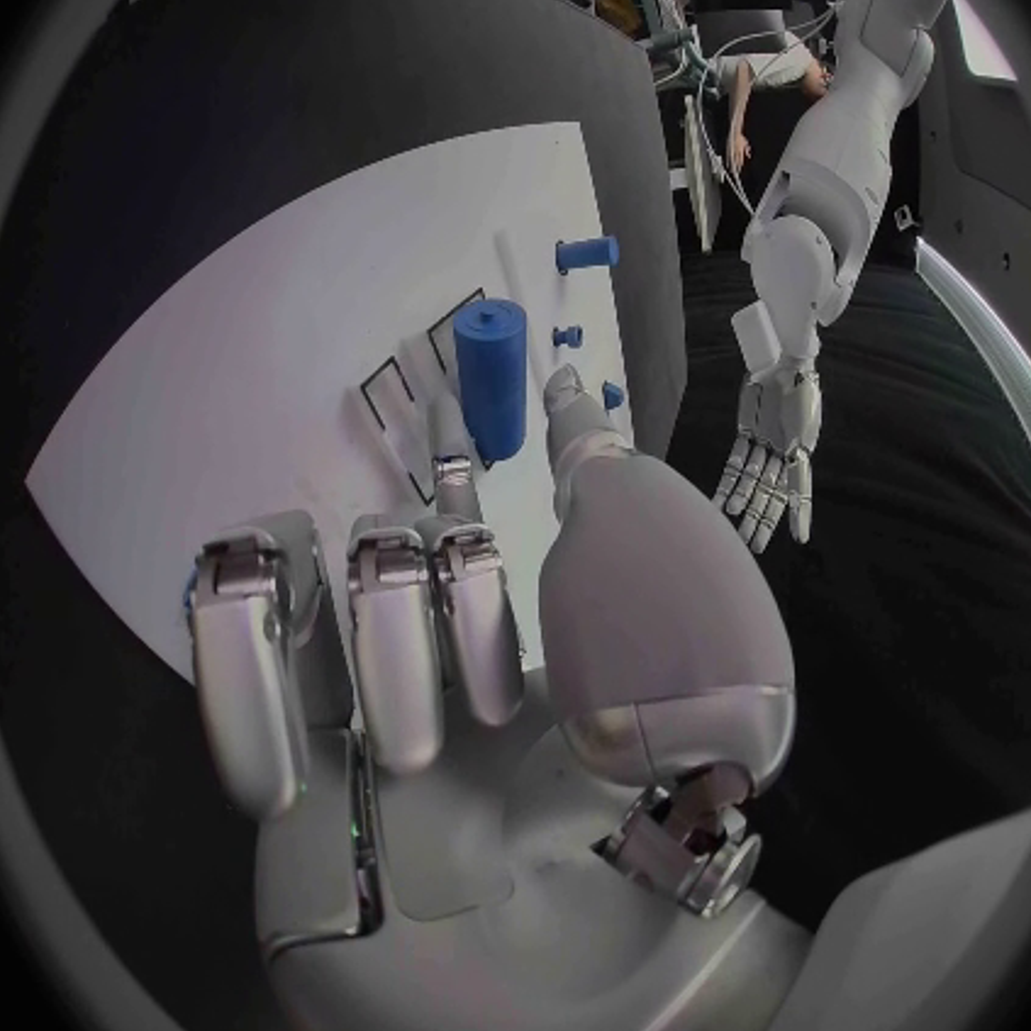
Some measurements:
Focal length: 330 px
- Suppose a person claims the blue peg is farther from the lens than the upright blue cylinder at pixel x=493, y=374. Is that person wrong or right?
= right
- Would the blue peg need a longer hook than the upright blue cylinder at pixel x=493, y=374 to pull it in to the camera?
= yes
